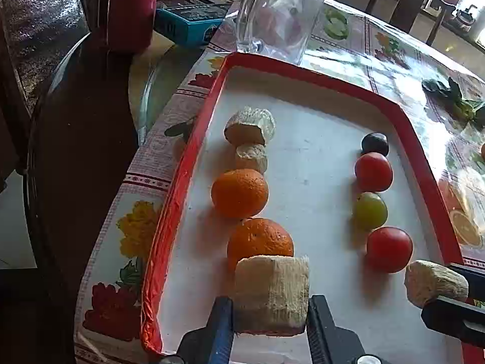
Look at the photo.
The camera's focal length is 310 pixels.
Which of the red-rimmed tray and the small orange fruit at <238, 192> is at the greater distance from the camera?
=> red-rimmed tray
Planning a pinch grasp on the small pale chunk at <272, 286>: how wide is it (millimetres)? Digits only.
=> 27
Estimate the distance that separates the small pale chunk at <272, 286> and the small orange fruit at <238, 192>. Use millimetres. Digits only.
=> 84
